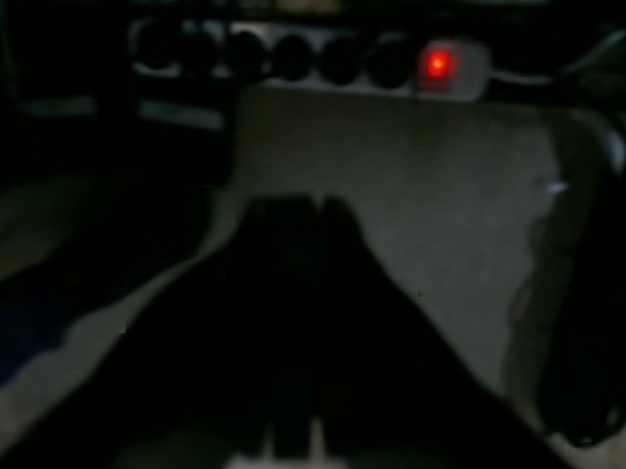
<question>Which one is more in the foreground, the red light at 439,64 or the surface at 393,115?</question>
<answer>the red light at 439,64</answer>
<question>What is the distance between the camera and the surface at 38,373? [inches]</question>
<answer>32.7 in</answer>
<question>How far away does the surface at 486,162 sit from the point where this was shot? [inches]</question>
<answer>23.1 in</answer>
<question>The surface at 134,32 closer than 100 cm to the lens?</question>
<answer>yes</answer>
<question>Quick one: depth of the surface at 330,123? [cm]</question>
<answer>61.3 cm</answer>
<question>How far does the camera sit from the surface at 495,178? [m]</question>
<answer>0.590 m</answer>
